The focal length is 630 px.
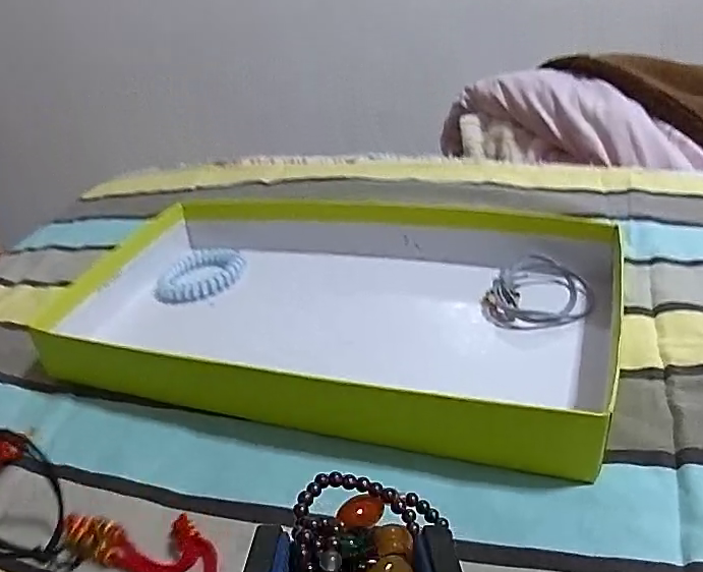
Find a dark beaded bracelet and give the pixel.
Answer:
[353,564]

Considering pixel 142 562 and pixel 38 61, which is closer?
pixel 142 562

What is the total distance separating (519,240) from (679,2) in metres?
1.50

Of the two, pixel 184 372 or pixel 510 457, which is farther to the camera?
pixel 184 372

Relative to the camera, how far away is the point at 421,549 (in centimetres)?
10.3

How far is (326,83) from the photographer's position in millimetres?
1356

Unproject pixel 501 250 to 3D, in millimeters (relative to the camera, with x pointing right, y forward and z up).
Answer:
(81, 337, 20)

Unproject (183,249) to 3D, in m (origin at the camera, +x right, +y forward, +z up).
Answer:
(-0.112, 0.412, 0.026)

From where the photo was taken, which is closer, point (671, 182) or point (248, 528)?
point (248, 528)

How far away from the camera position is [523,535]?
0.631 ft

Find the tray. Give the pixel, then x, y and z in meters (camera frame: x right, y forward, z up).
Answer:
(331,399), at (-0.008, 0.230, -0.042)

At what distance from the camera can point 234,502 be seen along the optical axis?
0.22 meters

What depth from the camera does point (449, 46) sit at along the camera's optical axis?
1.36m

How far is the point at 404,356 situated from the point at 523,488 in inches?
3.61

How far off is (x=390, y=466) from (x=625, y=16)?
1.54m

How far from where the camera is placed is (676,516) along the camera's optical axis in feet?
0.61

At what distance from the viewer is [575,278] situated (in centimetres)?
31.5

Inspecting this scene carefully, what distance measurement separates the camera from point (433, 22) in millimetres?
1328

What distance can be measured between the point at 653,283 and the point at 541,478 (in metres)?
0.15
